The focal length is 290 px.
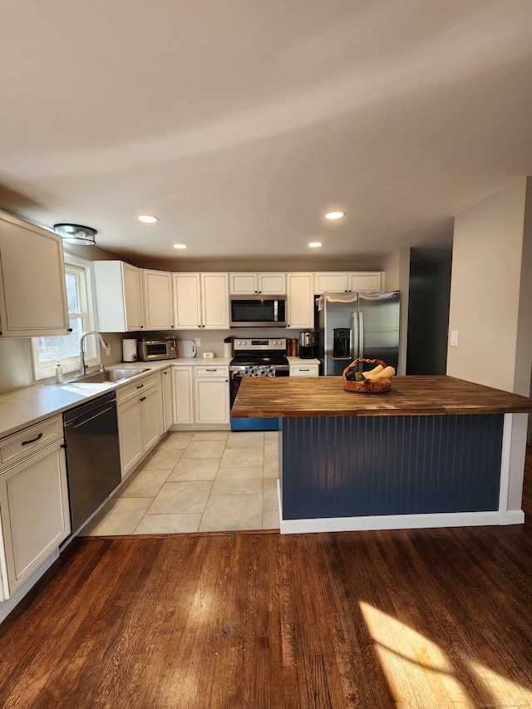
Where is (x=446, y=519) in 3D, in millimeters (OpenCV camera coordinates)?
(1238, 1127, 1995)

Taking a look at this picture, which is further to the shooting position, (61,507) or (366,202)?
(366,202)

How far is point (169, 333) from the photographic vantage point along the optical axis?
4.45 m

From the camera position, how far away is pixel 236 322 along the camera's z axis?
407 cm

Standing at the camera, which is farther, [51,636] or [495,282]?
[495,282]

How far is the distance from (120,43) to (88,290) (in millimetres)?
2833

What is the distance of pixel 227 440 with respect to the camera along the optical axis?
3.61 m

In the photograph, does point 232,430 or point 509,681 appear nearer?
point 509,681

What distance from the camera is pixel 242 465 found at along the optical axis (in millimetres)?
2934

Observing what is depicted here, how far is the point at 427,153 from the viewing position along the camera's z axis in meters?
1.60

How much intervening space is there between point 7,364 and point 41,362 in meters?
0.38

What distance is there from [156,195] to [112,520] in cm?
239

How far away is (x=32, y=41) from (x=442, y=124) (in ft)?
5.40

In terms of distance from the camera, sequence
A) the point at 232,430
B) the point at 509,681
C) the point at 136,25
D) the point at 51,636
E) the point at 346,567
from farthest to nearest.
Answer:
the point at 232,430 > the point at 346,567 > the point at 51,636 > the point at 509,681 > the point at 136,25

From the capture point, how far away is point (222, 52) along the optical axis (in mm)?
992

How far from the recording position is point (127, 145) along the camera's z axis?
1487 mm

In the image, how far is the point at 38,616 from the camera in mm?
1441

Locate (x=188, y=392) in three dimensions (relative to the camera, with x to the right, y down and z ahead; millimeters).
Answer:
(-1023, 503, 3834)

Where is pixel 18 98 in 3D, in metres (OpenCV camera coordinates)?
(-0.99, -1.03, 1.17)

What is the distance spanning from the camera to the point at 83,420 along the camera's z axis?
2.00m

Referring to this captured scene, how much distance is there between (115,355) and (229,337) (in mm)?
1511

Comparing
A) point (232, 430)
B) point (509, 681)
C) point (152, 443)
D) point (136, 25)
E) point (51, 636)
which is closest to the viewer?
point (136, 25)

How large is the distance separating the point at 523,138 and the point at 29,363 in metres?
3.62
